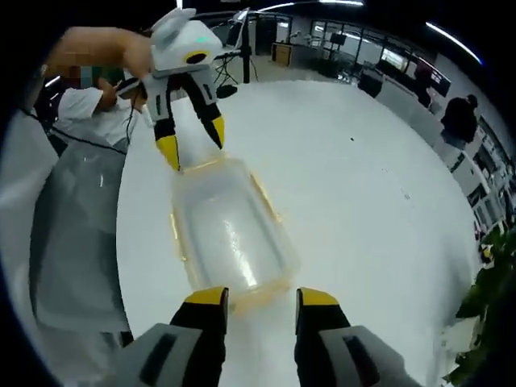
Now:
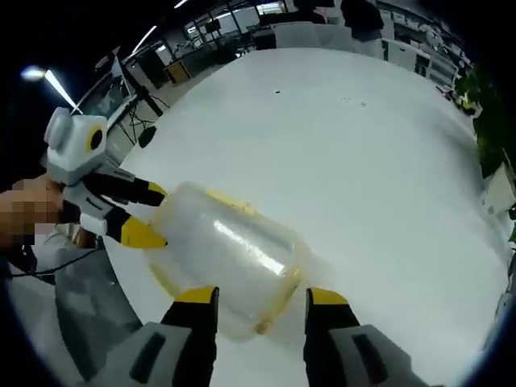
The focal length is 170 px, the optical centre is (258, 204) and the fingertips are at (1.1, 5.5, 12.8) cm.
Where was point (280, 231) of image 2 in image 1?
[286, 249]
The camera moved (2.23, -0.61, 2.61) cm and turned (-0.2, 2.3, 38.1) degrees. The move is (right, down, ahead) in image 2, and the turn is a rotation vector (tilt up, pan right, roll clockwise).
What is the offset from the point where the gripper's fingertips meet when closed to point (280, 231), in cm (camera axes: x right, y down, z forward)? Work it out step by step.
Same point in image 1: (286, 249)
Lens distortion: too large to triangulate
Depth by eye ≈ 21.3 cm
Right of the camera = (x − centre x) × depth / focal length = (280 − 258) × 21.3 / 170 = 2.8 cm
Down from the camera = (y − centre y) × depth / focal length = (231 − 204) × 21.3 / 170 = 3.4 cm
Offset = (right, down, depth) − fingertips = (2.8, 3.4, 21.3) − (1.1, 5.5, 12.8) = (1.7, -2.1, 8.5) cm
Is that point where the fingertips would close? no
